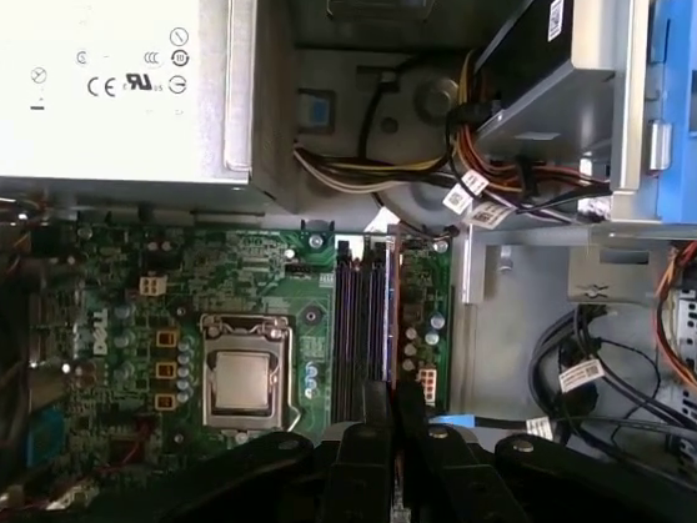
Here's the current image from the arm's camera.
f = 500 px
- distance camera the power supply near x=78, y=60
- The camera is 141 mm from the power supply near x=78, y=60.
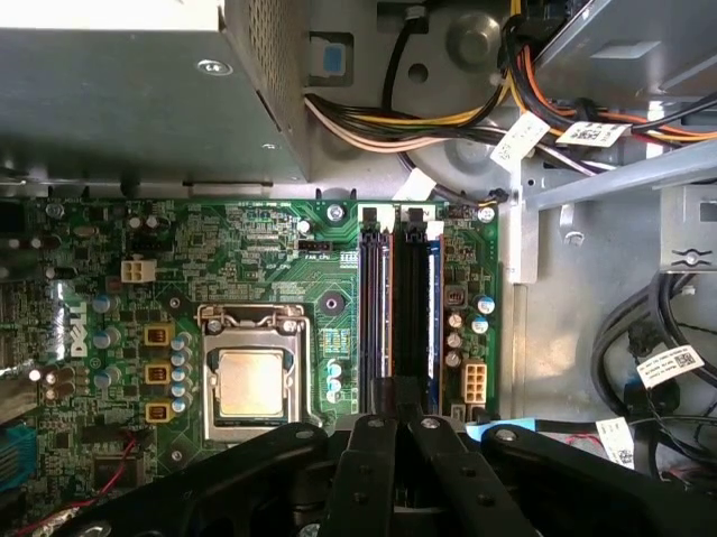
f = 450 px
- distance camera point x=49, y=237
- The camera is 209 mm from point x=49, y=237.
